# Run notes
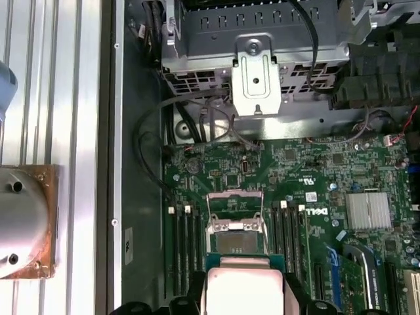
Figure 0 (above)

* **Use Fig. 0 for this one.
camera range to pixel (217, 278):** 0.151 m
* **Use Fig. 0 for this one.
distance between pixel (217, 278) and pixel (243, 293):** 0.017 m
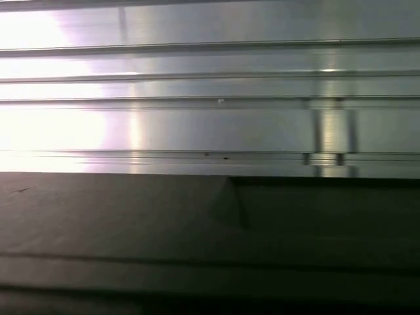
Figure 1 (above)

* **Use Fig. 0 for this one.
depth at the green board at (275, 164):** 0.332 m
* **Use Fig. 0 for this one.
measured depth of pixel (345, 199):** 0.327 m
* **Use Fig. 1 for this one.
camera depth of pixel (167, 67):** 0.195 m
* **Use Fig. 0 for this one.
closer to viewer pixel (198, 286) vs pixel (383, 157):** pixel (198, 286)
